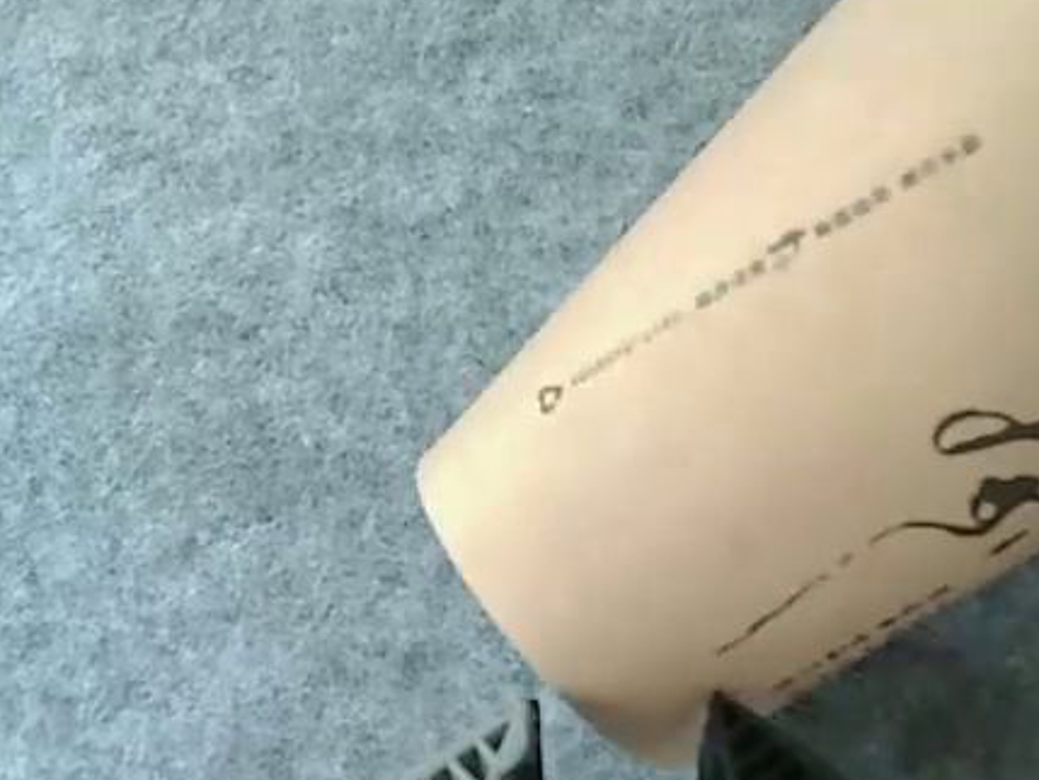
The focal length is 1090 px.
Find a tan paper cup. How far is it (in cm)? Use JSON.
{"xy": [991, 265], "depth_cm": 10.6}
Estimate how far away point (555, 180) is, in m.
0.19
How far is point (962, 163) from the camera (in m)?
0.10
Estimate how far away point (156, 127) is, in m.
0.22
